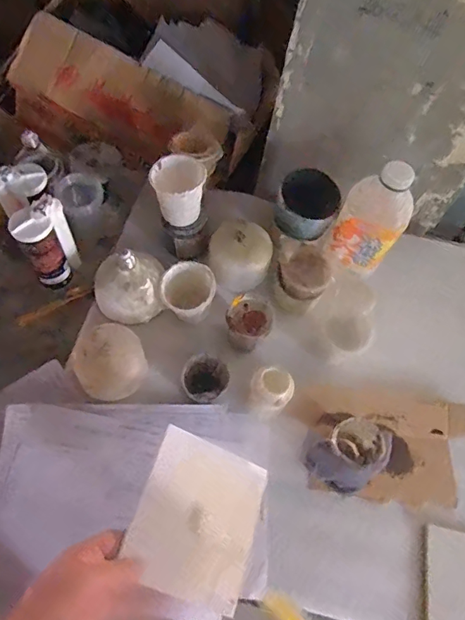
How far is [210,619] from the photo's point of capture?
1.571 ft

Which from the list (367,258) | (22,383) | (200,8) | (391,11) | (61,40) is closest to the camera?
(391,11)

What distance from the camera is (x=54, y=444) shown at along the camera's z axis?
0.60 meters

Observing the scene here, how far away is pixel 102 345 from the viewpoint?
588mm

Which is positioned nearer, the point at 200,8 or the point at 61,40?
the point at 61,40

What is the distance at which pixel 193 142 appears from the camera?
2.274 feet

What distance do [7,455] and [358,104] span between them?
2.274 ft

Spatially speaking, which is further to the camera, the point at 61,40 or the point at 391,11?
the point at 61,40

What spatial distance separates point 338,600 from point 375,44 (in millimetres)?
700

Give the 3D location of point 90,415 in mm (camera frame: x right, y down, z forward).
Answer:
(-194, 144, 616)

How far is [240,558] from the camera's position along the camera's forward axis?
1.637 feet

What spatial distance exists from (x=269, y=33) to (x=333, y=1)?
1.808ft

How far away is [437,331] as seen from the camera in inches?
30.79

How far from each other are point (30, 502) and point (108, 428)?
127mm

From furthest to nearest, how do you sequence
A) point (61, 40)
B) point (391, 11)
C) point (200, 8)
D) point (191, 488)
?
point (200, 8), point (61, 40), point (391, 11), point (191, 488)

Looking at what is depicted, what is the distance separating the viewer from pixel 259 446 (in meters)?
0.63

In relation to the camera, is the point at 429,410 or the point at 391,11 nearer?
the point at 391,11

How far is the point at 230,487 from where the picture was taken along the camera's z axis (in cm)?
50.8

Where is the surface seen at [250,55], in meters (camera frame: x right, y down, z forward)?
(0.043, -0.608, 1.055)

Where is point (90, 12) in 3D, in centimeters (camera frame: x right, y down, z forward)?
(-26.9, -56.3, 82.3)

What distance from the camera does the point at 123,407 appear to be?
629mm

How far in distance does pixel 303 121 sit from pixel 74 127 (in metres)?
0.46

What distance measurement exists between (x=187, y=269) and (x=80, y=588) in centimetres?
39.5
